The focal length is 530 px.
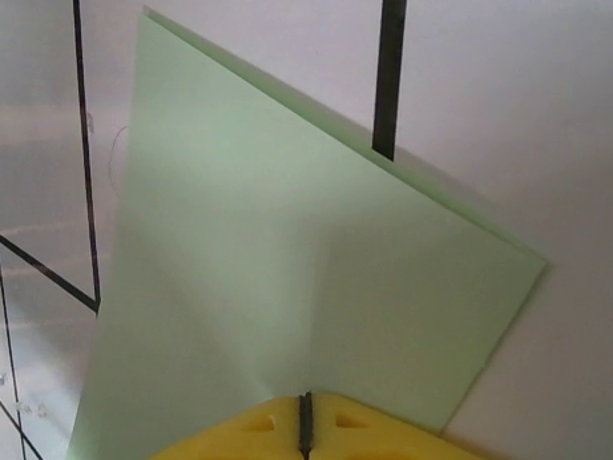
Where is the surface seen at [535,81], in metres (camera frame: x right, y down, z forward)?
(0.026, -0.017, 0.060)

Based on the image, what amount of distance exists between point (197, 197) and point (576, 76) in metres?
0.075

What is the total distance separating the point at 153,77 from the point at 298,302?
2.36 inches

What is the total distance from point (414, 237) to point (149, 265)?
0.256ft

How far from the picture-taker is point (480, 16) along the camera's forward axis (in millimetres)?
63

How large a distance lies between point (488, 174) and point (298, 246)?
3.7 centimetres

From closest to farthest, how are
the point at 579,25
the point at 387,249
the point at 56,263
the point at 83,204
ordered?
the point at 579,25 → the point at 387,249 → the point at 83,204 → the point at 56,263

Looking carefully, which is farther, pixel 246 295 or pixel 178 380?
pixel 178 380

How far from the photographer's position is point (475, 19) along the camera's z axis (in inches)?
2.48

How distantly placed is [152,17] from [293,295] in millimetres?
67

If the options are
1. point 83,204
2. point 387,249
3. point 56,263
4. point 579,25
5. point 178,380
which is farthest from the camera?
point 56,263

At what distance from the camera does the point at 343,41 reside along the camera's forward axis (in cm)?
7.7

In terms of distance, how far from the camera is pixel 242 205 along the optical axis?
10.0 centimetres

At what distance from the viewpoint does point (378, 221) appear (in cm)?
7.8

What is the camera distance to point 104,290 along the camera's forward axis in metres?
0.152

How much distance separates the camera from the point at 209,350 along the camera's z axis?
118mm

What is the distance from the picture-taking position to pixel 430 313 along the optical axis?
0.075 metres

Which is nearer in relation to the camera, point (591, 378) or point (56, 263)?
point (591, 378)

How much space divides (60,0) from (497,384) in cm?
14.2

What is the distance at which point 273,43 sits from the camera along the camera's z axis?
87mm

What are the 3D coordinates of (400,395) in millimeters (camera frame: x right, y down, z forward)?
(15, 26, 81)

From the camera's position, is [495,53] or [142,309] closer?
[495,53]

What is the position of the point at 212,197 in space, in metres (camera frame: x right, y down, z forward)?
(-0.019, -0.007, 0.107)
